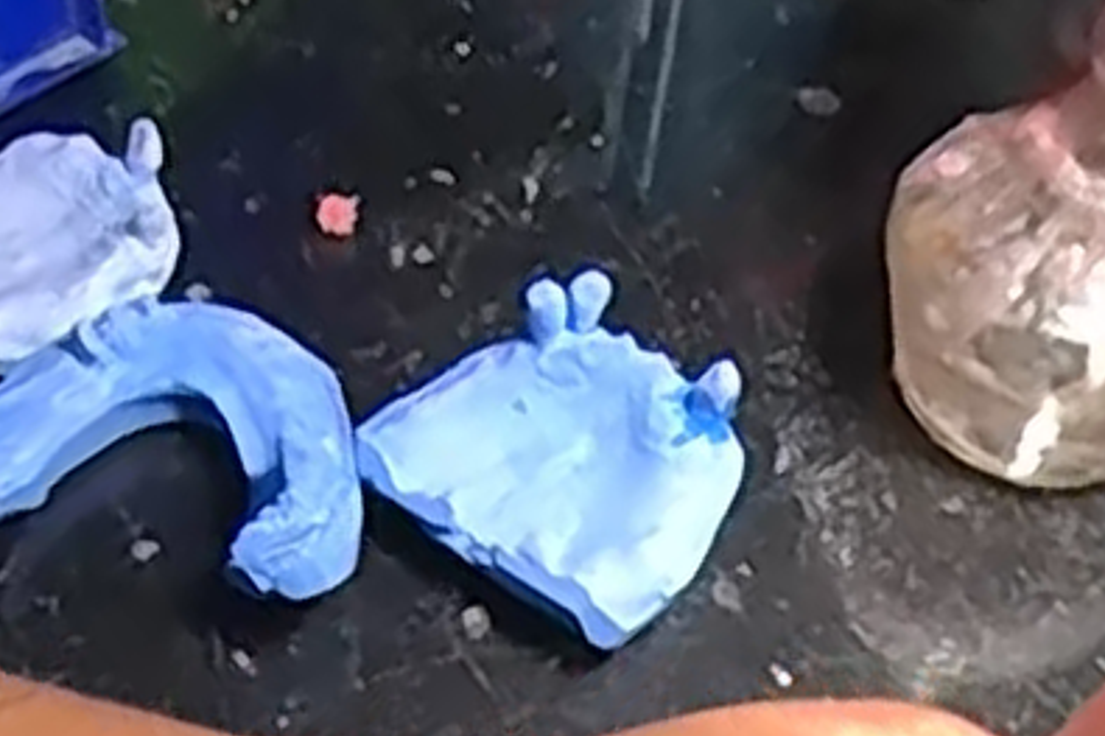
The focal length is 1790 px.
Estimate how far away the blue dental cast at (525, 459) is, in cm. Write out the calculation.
Edge pixels: (379, 410), (668, 610)
Physical span ≈ 6.6 cm
Apparent span = √((668 - 379)² + (610 - 410)²) = 351 px
Depth = focal length × physical span / apparent span = 1790 × 6.6 / 351 = 33.7 cm
